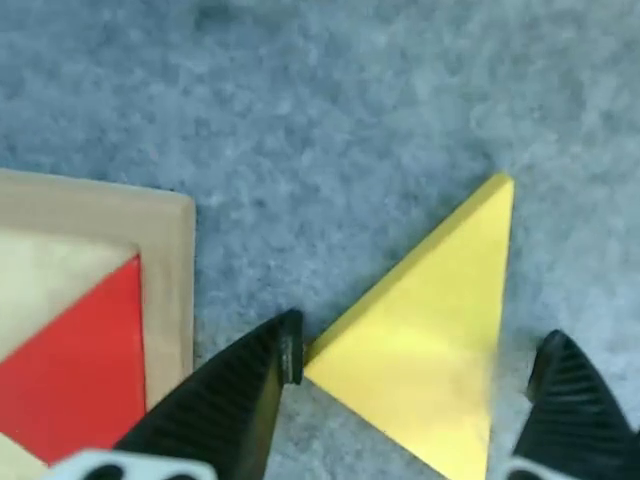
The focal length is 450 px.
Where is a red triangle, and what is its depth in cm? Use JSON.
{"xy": [72, 385], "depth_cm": 11.4}
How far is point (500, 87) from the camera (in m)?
0.093
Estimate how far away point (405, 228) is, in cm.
10.5
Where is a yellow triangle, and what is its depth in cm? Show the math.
Location: (405, 359)
Endpoints: (345, 313), (498, 329)
Apparent size = sqrt((498 - 345)**2 + (329 - 313)**2) = 154 px
True size ~ 3.7 cm
Distance = focal length * true size / apparent size = 450 * 3.7 / 154 = 10.8 cm
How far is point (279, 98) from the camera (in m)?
0.095
